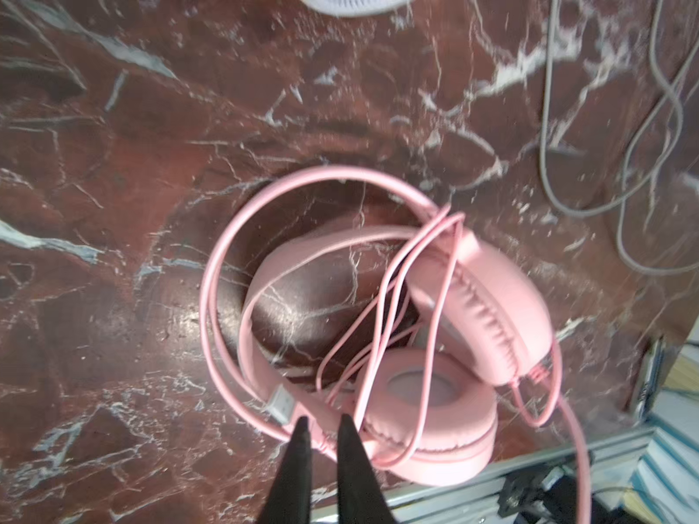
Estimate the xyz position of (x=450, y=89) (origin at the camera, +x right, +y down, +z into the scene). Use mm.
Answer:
(74, -120, 226)

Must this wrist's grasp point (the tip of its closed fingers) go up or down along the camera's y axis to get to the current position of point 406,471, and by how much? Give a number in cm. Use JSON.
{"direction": "down", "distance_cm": 7.3}

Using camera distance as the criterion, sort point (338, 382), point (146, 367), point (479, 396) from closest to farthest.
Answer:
point (146, 367), point (479, 396), point (338, 382)

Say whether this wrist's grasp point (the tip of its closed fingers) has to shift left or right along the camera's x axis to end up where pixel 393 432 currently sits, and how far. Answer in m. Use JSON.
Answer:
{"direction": "right", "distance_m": 0.036}

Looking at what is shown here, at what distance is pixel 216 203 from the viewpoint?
0.178m

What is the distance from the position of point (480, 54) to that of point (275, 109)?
0.529 ft

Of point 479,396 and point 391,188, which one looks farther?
point 479,396

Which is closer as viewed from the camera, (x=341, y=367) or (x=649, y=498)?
(x=341, y=367)

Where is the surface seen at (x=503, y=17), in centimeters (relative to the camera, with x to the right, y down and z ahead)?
(11.2, -16.8, 22.7)

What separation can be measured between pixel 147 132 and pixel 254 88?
0.064 metres

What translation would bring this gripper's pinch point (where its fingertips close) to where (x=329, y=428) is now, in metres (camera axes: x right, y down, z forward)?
(-0.005, 0.053, 0.101)

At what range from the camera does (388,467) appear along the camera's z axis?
18.9cm

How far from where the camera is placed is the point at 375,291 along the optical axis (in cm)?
25.0

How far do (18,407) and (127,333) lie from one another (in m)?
0.073

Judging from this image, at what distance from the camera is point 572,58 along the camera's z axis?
0.875ft

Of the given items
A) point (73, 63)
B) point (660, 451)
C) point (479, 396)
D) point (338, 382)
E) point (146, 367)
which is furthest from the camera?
point (660, 451)

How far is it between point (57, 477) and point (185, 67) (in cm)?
26.2

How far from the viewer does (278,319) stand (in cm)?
21.9

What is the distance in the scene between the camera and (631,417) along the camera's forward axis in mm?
555

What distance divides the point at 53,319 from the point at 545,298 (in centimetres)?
43.9

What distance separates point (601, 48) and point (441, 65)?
170 mm

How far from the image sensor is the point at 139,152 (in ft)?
0.504

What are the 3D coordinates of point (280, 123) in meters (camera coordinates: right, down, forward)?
(-0.044, -0.081, 0.181)

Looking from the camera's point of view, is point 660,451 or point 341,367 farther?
point 660,451

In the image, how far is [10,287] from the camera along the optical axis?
0.144 meters

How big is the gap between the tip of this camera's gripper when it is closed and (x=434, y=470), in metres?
0.131

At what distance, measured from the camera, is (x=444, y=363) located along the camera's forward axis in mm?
245
